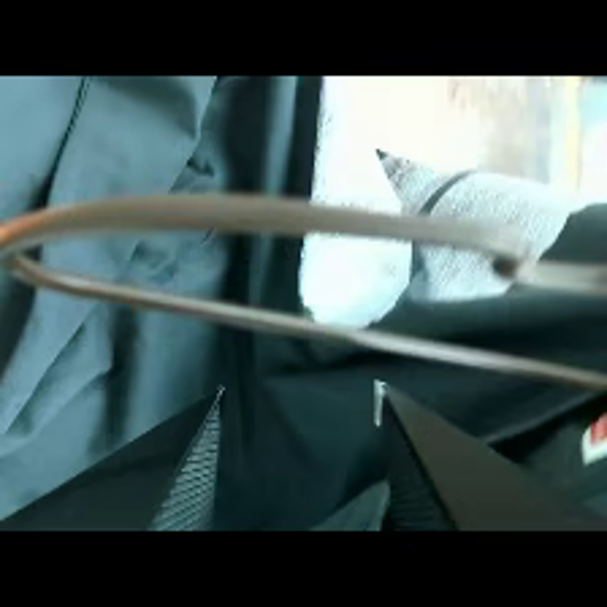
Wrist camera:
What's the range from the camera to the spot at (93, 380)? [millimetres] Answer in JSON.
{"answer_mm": 290}

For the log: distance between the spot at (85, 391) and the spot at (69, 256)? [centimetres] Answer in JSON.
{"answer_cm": 6.1}

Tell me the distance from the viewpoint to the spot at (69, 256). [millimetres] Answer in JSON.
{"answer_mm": 274}

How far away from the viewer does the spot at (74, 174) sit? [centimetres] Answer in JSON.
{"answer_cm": 27.3}

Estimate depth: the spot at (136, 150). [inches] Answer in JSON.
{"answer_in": 11.5}

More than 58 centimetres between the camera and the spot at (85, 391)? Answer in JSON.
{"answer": false}

